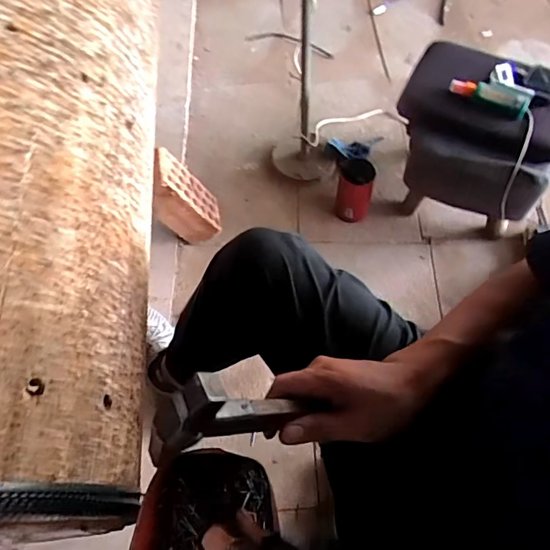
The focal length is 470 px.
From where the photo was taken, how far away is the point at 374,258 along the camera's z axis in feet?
3.688

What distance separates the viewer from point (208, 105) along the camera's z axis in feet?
4.581

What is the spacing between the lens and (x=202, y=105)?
4.585 ft

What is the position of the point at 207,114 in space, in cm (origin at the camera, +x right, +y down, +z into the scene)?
(-19.9, -47.5, 139.1)

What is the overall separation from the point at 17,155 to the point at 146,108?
32.6 centimetres

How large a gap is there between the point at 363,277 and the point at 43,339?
80.1cm

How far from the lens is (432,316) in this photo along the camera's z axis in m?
1.055

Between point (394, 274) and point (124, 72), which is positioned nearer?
point (124, 72)

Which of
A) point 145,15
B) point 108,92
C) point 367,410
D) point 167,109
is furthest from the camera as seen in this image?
point 167,109

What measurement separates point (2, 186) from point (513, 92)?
94.1 centimetres

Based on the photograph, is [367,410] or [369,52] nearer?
[367,410]

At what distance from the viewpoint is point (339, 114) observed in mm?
1332

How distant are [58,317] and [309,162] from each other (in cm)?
87.7

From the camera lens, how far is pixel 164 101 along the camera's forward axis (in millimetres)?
1350

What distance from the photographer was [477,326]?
0.446 meters

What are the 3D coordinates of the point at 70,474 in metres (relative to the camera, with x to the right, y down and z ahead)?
(-0.180, 0.176, 0.416)

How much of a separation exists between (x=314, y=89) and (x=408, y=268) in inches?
24.71

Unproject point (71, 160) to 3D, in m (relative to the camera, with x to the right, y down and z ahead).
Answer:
(-0.231, -0.130, 0.535)

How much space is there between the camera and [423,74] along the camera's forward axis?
38.22 inches

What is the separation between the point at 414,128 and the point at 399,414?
70.4cm

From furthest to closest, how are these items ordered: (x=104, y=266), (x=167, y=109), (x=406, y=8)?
(x=406, y=8) → (x=167, y=109) → (x=104, y=266)

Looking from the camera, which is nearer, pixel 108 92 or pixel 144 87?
pixel 108 92

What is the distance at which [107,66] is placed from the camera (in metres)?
0.659
